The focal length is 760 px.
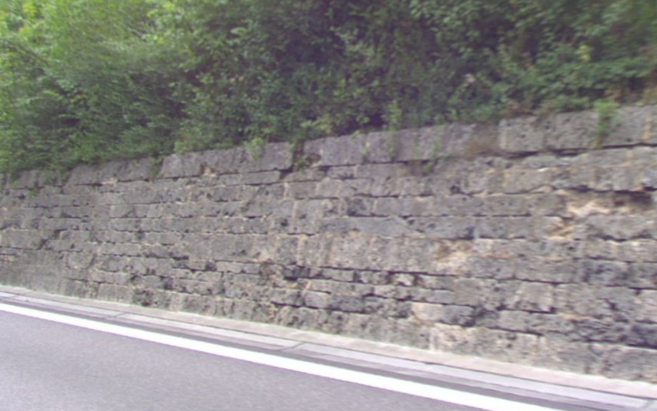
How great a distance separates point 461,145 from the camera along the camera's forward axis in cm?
772

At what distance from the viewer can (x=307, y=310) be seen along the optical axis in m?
8.95

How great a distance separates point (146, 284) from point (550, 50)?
6831 millimetres

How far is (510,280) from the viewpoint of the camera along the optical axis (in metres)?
6.82

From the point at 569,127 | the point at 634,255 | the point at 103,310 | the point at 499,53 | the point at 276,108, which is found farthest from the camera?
the point at 103,310

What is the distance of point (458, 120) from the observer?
25.7 ft

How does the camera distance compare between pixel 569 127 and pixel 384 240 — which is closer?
pixel 569 127

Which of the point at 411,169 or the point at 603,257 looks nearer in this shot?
the point at 603,257

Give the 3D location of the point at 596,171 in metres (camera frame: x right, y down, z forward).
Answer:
(2.35, -0.29, 6.48)

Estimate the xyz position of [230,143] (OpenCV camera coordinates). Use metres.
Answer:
(-1.35, -0.84, 11.00)

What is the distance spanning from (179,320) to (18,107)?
8966 millimetres

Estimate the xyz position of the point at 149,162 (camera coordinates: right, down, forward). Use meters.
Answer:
(-2.87, -0.67, 12.89)

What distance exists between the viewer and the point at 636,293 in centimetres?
592

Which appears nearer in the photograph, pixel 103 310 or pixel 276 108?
pixel 276 108

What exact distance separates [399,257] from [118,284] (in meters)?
5.90

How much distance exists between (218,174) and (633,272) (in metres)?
6.52

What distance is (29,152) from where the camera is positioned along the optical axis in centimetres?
1733

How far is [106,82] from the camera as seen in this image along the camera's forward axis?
1367 centimetres

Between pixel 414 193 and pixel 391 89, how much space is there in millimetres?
1436

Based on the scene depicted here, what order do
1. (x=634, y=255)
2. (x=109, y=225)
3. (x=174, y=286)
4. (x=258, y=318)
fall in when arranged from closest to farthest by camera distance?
1. (x=634, y=255)
2. (x=258, y=318)
3. (x=174, y=286)
4. (x=109, y=225)

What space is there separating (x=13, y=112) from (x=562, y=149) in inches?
536

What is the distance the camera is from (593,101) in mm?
6895

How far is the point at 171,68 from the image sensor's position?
12.6 meters
